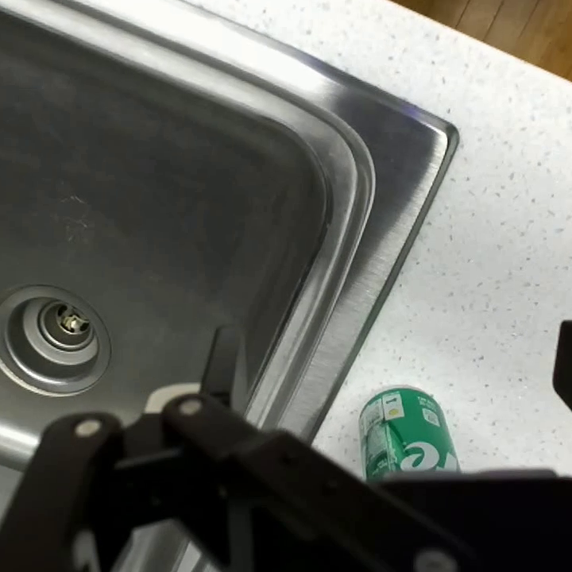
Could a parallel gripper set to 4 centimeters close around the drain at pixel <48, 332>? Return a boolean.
False
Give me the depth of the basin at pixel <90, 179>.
46.6 centimeters.
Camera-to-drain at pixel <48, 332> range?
53.7 centimeters.
